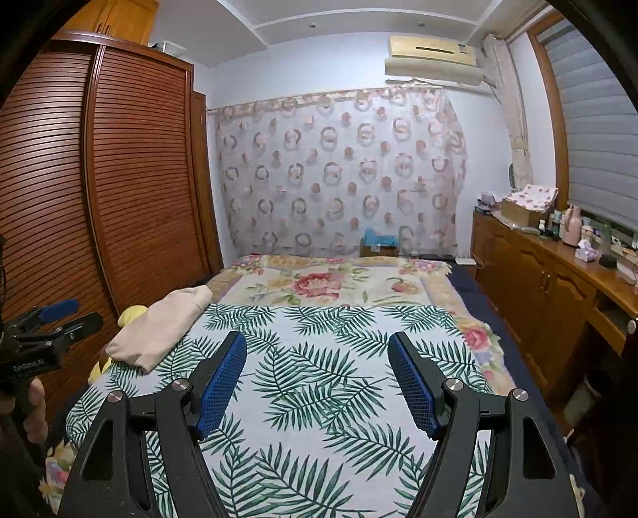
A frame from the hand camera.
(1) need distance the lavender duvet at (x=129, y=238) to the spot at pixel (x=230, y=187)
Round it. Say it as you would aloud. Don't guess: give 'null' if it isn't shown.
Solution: null
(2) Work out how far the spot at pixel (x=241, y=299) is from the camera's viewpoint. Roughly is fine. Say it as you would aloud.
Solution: one thousand ninety-six millimetres
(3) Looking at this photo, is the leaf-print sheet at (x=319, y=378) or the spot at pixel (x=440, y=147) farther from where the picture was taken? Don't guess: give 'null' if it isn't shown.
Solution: the spot at pixel (x=440, y=147)
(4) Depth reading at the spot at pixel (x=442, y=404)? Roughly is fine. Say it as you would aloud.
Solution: sixty-seven millimetres
